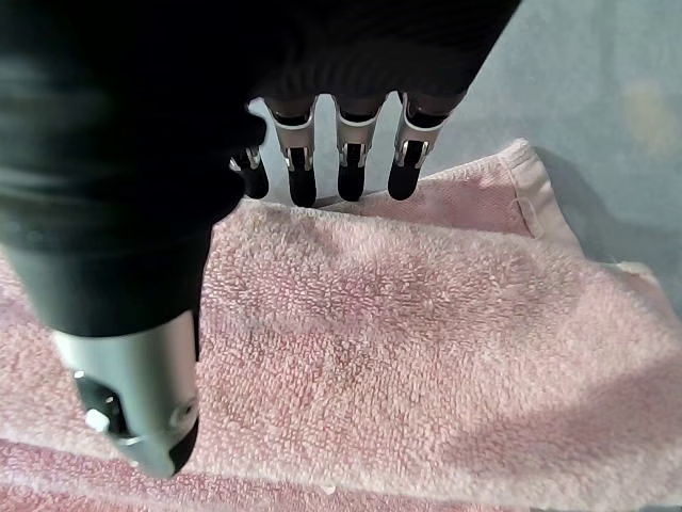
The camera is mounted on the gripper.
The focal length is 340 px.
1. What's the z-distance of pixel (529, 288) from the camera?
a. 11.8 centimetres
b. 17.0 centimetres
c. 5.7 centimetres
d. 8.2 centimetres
b.
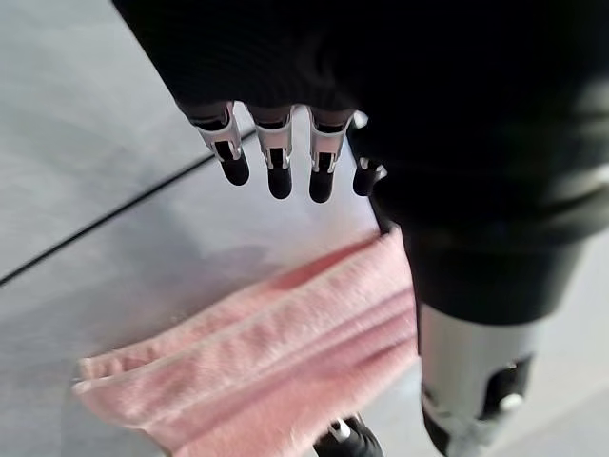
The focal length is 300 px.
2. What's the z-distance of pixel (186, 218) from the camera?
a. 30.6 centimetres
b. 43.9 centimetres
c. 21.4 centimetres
a.
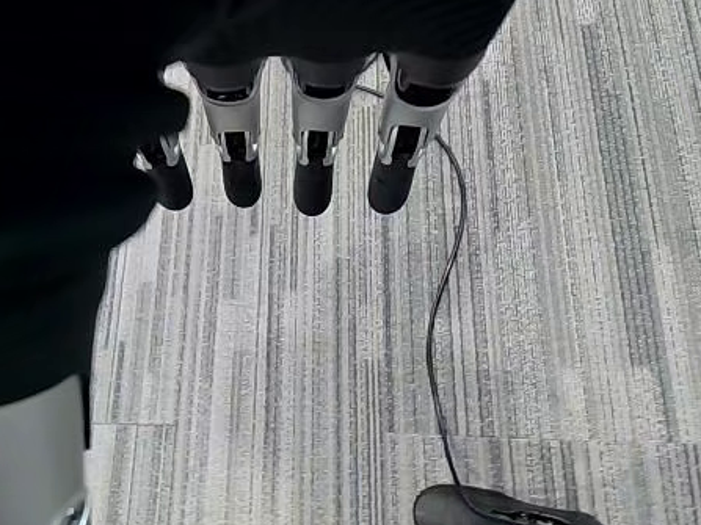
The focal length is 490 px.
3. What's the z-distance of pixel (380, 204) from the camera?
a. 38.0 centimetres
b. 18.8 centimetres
b.
